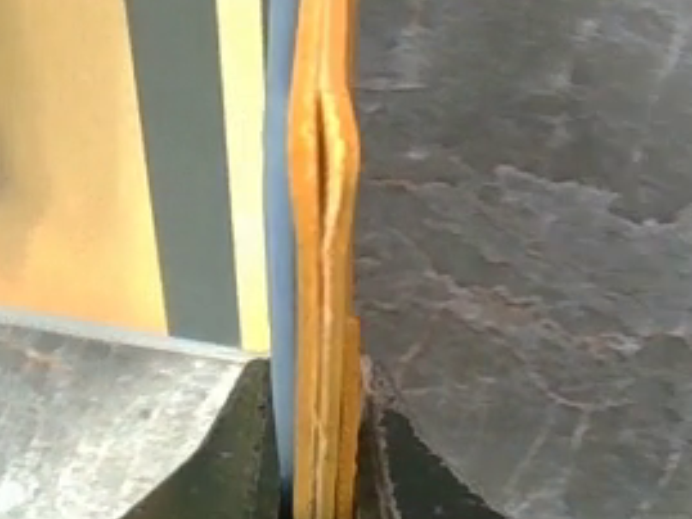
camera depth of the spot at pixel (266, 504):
9.5 cm.
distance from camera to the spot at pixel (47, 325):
19.2 cm.
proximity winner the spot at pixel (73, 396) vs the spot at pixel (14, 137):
The spot at pixel (14, 137).
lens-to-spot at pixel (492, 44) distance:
19.4 cm.
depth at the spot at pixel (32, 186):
17.1 cm.
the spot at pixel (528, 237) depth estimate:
18.7 cm.
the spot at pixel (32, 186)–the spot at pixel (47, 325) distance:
3.2 cm.
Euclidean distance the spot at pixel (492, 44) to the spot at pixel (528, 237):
3.5 cm.
